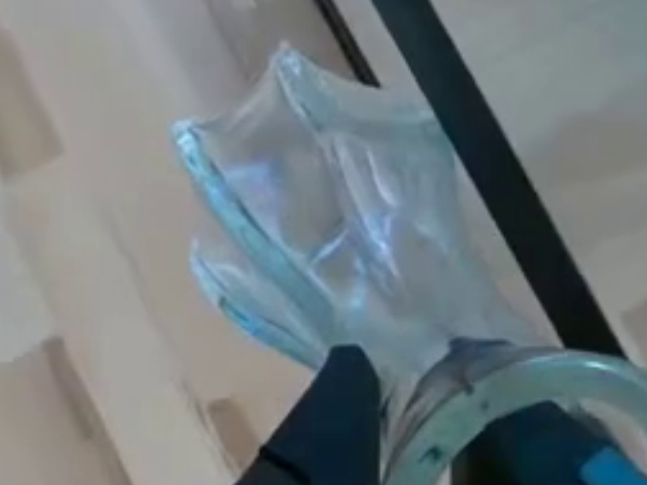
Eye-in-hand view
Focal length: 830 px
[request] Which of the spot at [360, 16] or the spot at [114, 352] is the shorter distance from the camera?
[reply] the spot at [360, 16]
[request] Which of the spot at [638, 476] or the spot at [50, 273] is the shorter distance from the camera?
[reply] the spot at [638, 476]
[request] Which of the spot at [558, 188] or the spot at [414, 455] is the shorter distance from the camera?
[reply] the spot at [414, 455]
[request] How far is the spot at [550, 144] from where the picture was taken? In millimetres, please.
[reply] 309 millimeters
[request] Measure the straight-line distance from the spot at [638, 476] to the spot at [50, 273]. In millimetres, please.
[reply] 331 millimeters
